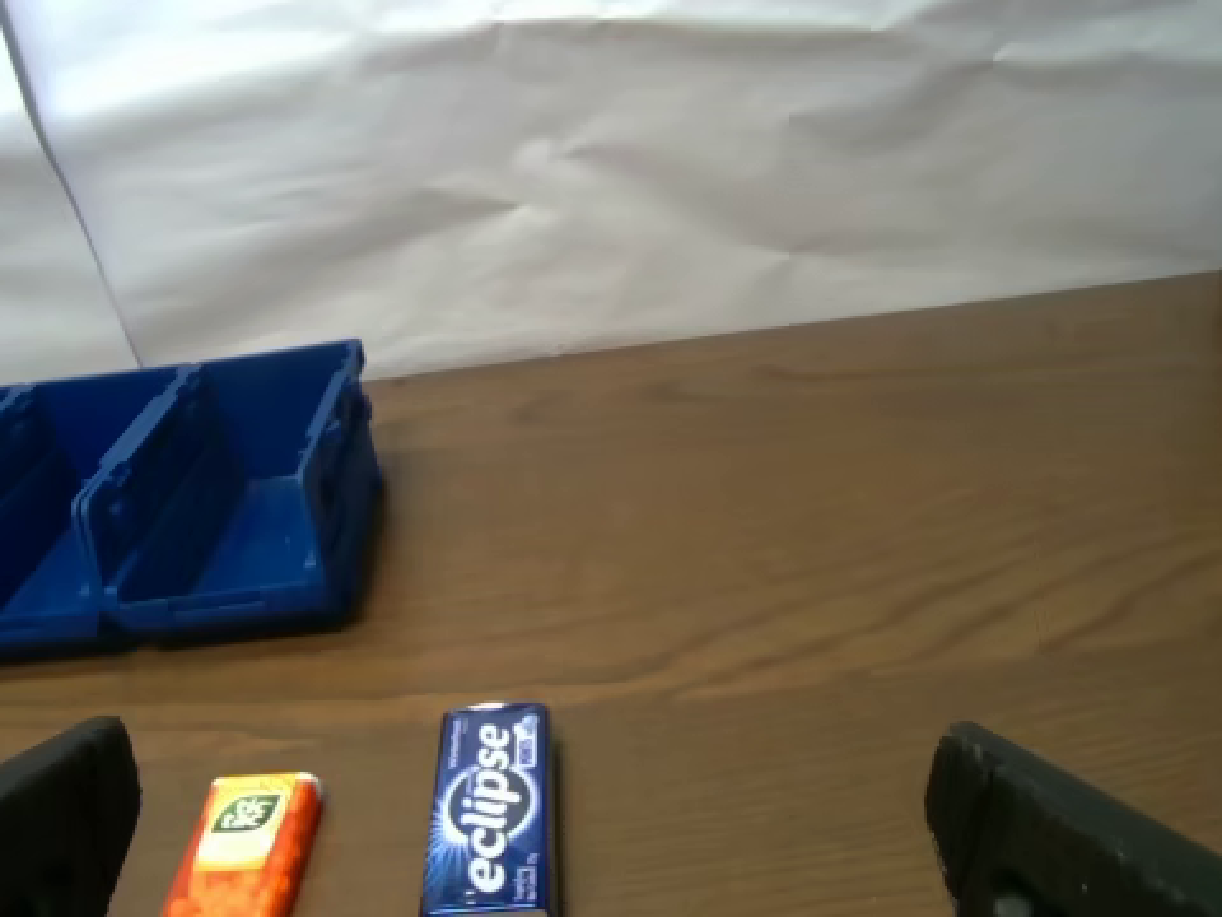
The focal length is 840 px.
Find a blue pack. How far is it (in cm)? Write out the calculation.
Pixel: (490, 808)
Edges: (434, 810), (553, 810)
Apparent size = 553 − 434 = 119 px
Physical size ≈ 3.8 cm
Depth = focal length × physical size / apparent size = 840 × 3.8 / 119 = 26.8 cm
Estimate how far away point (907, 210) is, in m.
0.58
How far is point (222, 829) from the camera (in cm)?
27.9
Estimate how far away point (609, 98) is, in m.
0.53
